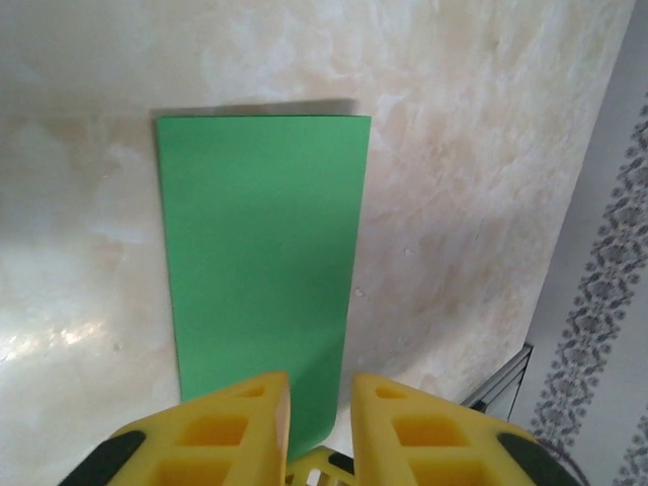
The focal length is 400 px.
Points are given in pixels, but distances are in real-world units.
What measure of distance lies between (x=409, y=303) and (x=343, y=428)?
101mm

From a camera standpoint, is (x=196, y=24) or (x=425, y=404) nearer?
(x=425, y=404)

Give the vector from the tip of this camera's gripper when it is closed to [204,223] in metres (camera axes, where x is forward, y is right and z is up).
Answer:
(0.053, -0.043, 0.043)

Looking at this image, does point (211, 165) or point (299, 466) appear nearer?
point (211, 165)

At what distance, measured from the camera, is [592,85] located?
0.479 m

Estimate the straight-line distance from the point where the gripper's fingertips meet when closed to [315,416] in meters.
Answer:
0.163

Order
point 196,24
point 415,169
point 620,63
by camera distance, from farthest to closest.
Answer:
point 620,63 > point 415,169 > point 196,24

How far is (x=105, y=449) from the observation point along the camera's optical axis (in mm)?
60

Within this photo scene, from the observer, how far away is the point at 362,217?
0.722 ft

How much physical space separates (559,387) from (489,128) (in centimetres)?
56.8

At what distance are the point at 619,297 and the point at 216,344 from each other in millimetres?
668

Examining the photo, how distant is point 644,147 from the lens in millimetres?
567

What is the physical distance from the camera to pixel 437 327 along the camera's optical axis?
1.147 ft

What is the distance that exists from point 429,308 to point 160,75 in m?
0.266

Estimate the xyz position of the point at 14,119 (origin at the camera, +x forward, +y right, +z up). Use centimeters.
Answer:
(10.0, -7.7, 3.2)

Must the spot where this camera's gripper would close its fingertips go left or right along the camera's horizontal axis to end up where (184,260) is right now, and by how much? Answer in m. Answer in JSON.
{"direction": "left", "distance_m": 0.049}

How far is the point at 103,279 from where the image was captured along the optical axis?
0.420 feet

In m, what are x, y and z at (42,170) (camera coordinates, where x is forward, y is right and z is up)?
(0.107, -0.075, 0.021)

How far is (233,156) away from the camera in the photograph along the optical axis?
0.483ft

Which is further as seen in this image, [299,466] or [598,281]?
[598,281]

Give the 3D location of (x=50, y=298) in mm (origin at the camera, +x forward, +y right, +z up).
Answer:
(118, -80, -16)

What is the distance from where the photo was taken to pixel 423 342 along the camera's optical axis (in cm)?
33.6

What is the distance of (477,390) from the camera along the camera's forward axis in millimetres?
523

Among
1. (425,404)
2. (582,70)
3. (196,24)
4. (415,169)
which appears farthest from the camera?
(582,70)

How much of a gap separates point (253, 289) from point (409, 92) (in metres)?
0.135

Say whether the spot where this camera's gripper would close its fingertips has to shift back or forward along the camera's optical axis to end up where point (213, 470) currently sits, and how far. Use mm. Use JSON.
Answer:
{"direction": "back", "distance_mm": 34}

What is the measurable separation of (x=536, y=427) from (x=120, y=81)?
2.715 feet
